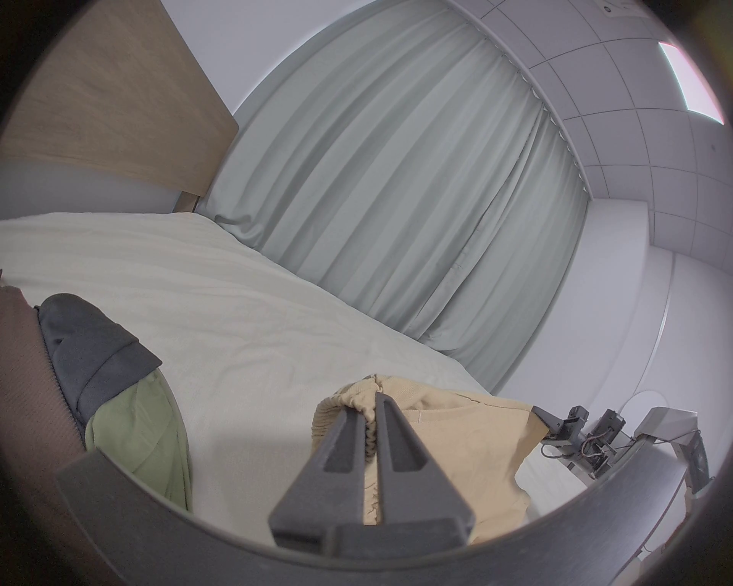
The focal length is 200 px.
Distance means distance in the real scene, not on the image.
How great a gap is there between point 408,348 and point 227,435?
35.95 inches

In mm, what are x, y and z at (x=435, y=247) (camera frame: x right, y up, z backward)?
(423, 284, -1153)

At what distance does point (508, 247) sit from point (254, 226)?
1.63m

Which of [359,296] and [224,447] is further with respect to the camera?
[359,296]

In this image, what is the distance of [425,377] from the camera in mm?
702

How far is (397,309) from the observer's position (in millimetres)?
1233

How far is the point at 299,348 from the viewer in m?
0.40

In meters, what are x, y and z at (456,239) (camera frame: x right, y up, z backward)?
(0.571, 0.342, -1.172)

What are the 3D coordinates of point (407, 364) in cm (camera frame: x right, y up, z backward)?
(15.9, -27.3, -72.3)

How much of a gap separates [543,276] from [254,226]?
7.413 feet

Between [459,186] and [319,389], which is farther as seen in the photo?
[459,186]

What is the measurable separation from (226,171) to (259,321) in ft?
2.63

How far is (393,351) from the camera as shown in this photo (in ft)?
2.54

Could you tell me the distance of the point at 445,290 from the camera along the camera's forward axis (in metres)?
1.21

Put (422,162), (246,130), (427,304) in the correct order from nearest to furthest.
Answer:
(246,130), (422,162), (427,304)

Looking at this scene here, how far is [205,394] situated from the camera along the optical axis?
0.564 ft

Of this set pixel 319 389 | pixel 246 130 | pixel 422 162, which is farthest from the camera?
pixel 422 162

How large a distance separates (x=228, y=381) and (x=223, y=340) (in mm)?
83

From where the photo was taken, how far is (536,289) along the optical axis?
1.46 meters

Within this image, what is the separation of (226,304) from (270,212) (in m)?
0.70

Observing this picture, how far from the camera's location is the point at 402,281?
3.873 feet

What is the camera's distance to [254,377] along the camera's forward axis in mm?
248

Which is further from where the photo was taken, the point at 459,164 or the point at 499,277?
the point at 499,277
